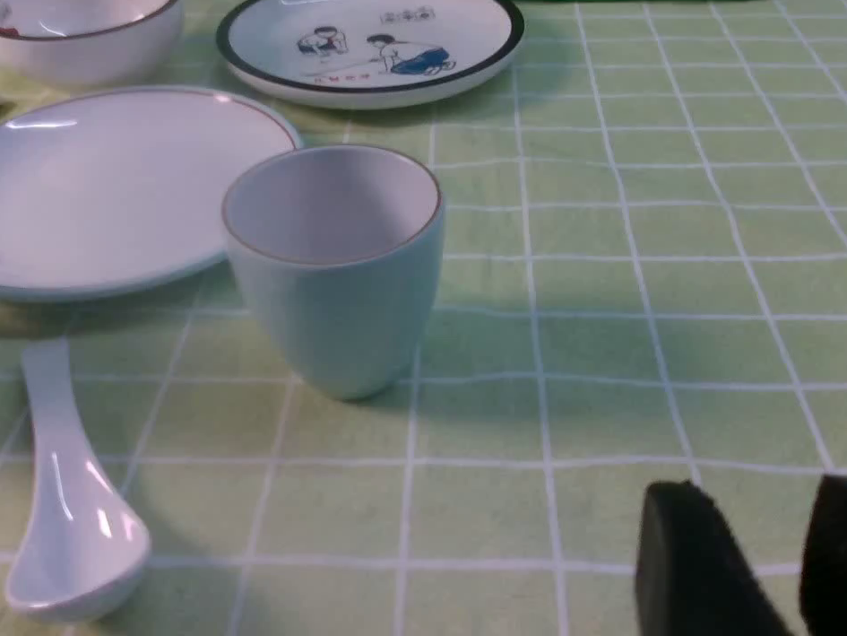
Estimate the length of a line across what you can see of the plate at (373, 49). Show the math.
Actual size ≈ 17.8 cm
Opposite edges: (220, 49), (516, 49)
Apparent size = 516 − 220 = 296 px
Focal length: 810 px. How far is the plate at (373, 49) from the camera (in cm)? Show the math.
Distance from the camera = focal length × actual size / apparent size = 810 × 17.8 / 296 = 48.7 cm
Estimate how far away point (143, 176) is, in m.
0.417
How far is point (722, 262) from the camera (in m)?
0.369
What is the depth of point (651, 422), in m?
0.298
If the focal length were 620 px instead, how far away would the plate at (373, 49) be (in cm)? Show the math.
Distance from the camera = focal length × actual size / apparent size = 620 × 17.8 / 296 = 37.3 cm
